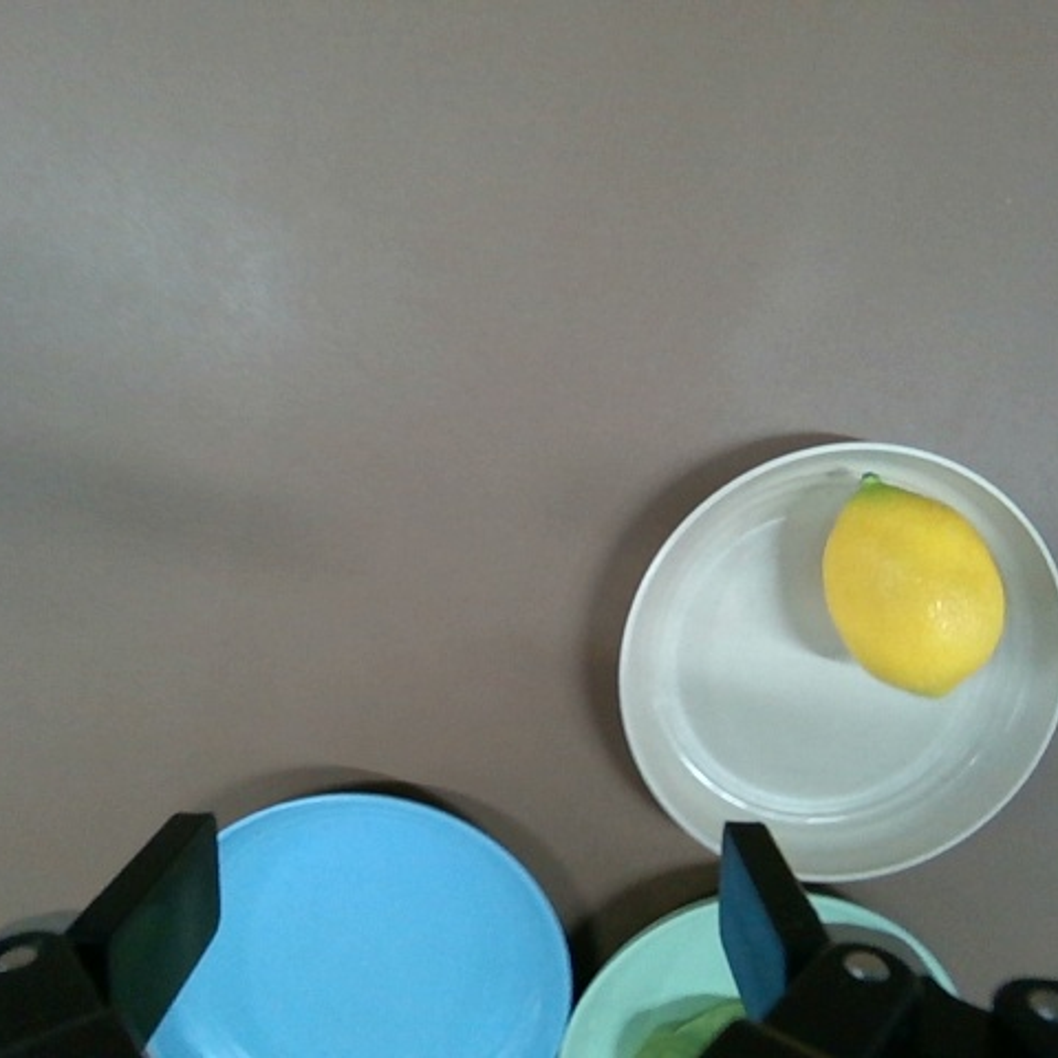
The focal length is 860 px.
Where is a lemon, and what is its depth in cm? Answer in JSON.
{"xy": [911, 583], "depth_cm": 32.1}
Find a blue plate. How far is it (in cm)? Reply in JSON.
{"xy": [382, 931], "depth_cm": 40.1}
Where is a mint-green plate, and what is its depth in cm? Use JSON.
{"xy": [666, 975], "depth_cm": 40.4}
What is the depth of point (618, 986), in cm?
39.7
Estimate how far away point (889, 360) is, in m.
0.37
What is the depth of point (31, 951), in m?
0.10
